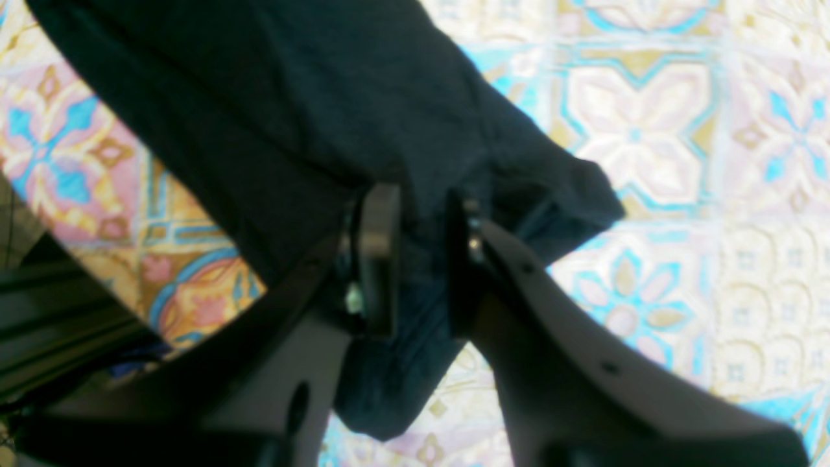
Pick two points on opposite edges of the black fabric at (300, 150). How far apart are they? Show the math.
Actual size ≈ 12.9 cm
Opposite edges: (213, 217), (447, 38)
Apparent size = √((447 - 213)² + (217 - 38)²) = 295 px
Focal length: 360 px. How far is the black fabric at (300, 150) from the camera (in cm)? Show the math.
Distance = focal length · actual size / apparent size = 360 · 12.9 / 295 = 15.7 cm
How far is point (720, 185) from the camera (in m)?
0.17
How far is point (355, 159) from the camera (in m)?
0.14
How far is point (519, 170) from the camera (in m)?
0.15
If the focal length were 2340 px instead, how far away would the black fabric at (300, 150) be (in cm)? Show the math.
Distance = focal length · actual size / apparent size = 2340 · 12.9 / 295 = 102.3 cm
